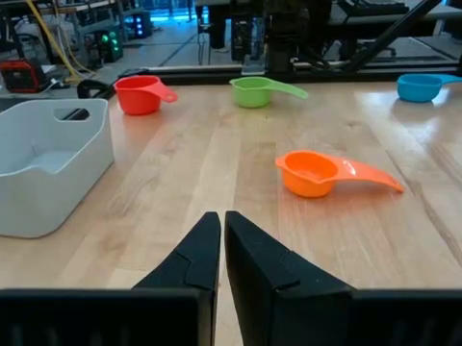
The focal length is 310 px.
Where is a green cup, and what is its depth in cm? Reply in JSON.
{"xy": [253, 87], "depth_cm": 59.1}
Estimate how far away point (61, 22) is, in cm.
379.7
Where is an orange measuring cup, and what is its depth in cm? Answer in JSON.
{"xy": [313, 169], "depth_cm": 34.9}
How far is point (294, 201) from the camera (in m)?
0.33
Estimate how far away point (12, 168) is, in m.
0.42
